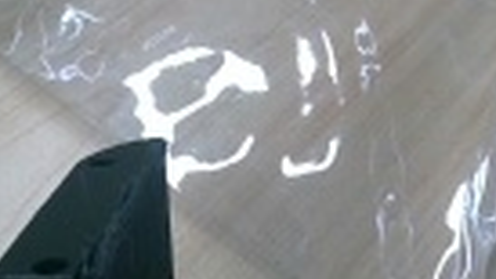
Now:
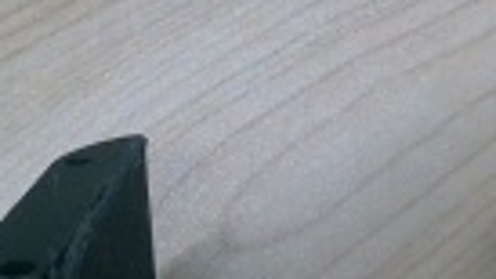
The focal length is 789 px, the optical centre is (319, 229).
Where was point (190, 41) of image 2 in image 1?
out of view
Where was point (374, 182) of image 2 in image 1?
out of view
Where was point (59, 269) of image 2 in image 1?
on the gripper
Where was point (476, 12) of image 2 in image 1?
out of view
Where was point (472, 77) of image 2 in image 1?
out of view
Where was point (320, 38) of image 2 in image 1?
out of view
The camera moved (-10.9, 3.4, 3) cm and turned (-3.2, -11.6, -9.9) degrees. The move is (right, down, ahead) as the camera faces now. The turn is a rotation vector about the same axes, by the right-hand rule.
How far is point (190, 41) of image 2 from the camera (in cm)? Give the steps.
Match in image 1: out of view, so can't triangulate
Estimated depth ≈ 12.5 cm
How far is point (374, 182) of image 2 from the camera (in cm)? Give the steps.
Match in image 1: out of view, so can't triangulate
Estimated depth ≈ 11.4 cm
